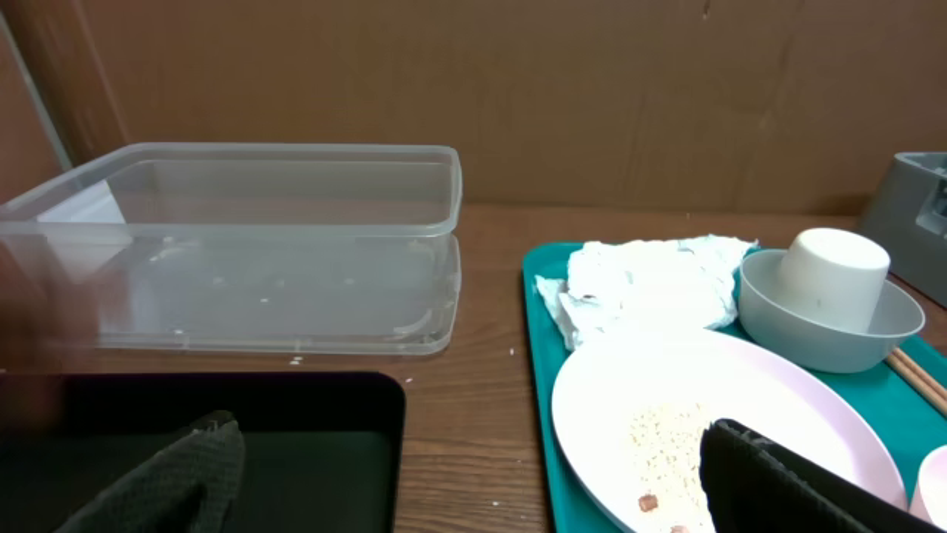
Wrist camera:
1. How far should the end effector advance along its axis to be level with the white napkin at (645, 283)? (Unit: cm) Reply in plain English.
About 27.3 cm along the axis.
2. Compute the distance from the fingertips to the white cup at (833, 267). (Unit: cm) Reply in plain English.
34.0 cm away.
3. Would you say the teal tray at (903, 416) is left or right of the gripper? Reply in plain English.
That's right.
